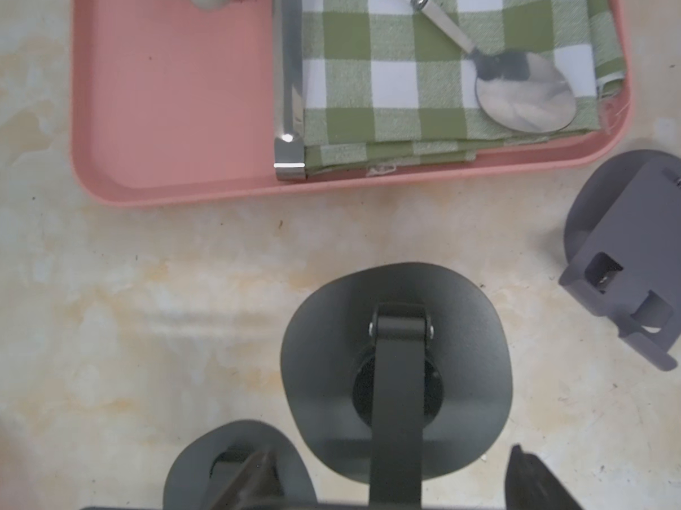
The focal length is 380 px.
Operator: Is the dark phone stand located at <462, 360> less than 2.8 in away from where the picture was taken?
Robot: no
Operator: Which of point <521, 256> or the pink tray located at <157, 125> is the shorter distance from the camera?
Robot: point <521, 256>
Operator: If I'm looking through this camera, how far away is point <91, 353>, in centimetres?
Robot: 23.2 cm
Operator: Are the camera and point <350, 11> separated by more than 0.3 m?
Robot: no
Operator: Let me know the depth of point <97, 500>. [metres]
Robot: 0.224 m
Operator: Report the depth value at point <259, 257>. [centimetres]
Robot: 21.7 cm
